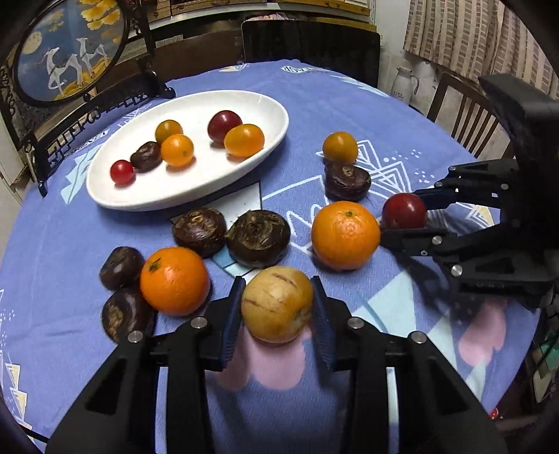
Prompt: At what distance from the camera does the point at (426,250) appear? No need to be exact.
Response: 0.12 m

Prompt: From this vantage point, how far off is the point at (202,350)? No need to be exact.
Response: 0.07 m

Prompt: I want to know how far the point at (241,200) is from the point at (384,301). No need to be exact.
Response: 0.14 m

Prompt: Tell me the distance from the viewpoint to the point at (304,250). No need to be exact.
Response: 0.15 m

